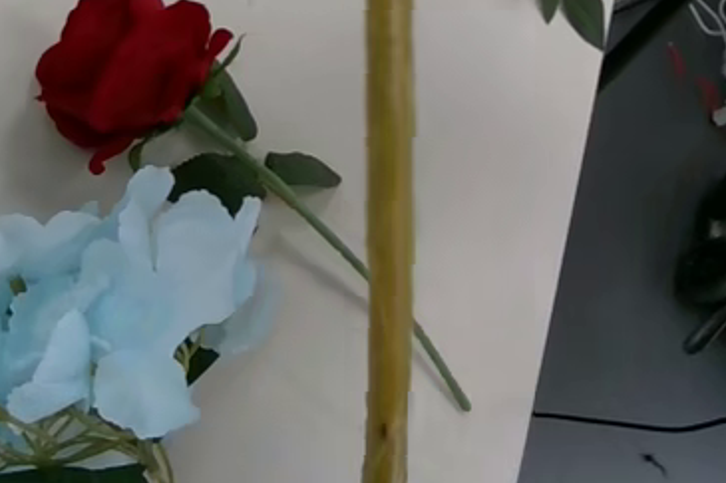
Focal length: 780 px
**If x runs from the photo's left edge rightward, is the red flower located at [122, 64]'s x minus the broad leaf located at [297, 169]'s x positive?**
no

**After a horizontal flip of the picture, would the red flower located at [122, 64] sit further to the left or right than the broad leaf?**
right

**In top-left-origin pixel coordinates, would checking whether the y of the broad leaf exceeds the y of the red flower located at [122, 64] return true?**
yes

